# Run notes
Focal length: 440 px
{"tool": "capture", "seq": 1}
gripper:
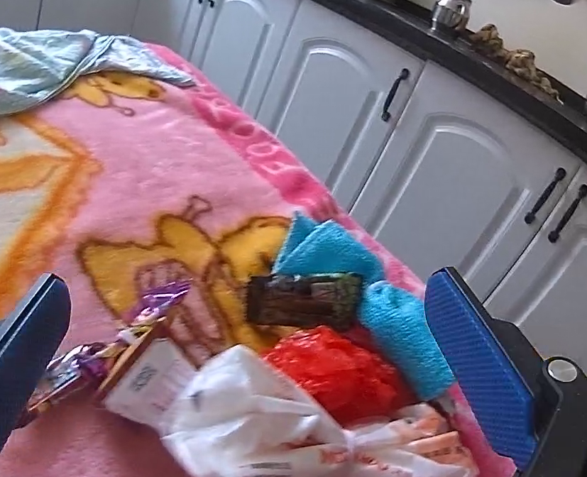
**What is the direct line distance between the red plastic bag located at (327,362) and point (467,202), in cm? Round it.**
73 cm

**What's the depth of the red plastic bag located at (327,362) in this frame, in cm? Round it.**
24 cm

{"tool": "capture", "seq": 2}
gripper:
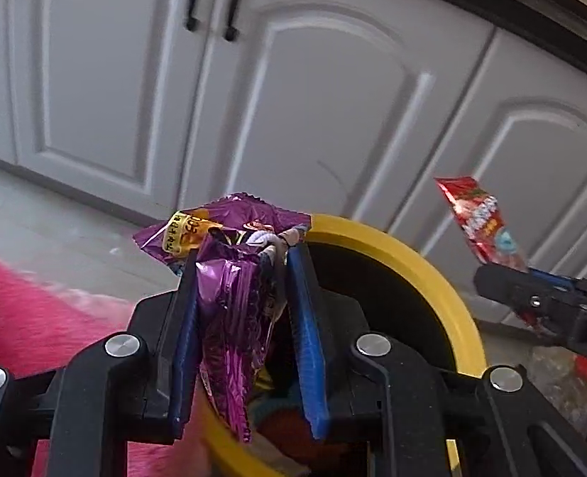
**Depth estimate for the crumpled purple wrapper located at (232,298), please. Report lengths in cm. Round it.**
11 cm

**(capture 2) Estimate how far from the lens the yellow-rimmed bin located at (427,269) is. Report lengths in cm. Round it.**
42 cm

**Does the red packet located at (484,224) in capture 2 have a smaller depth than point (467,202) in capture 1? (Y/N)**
Y

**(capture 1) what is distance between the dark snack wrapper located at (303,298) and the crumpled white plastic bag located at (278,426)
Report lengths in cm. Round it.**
11 cm

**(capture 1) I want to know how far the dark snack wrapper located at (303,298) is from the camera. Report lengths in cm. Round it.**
29 cm

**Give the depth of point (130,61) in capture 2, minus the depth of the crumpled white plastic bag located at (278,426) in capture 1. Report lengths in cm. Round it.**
46 cm

